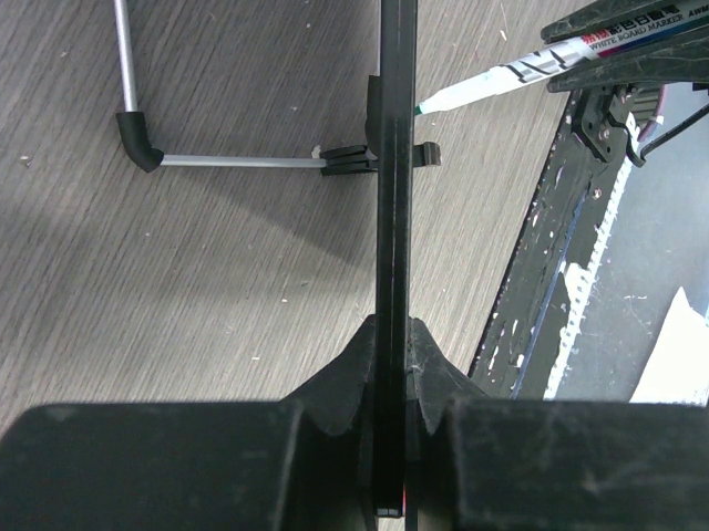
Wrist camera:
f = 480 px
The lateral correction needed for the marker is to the right.
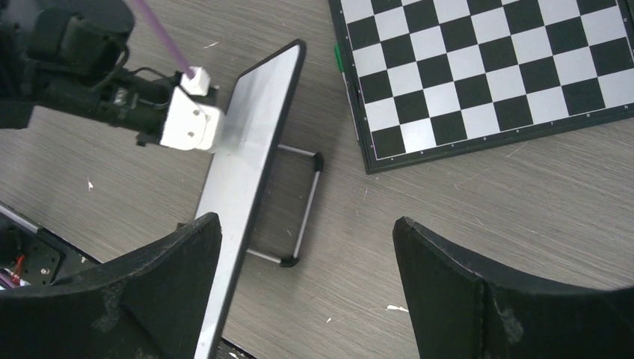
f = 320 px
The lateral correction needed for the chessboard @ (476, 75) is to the right.
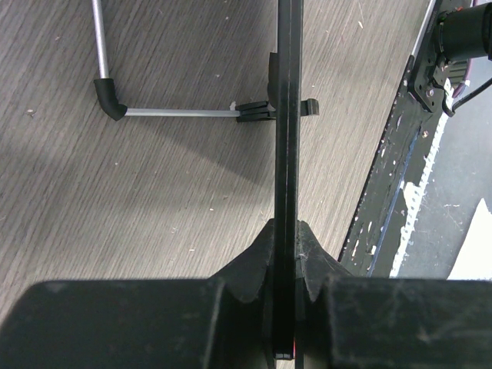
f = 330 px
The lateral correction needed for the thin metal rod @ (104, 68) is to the left.
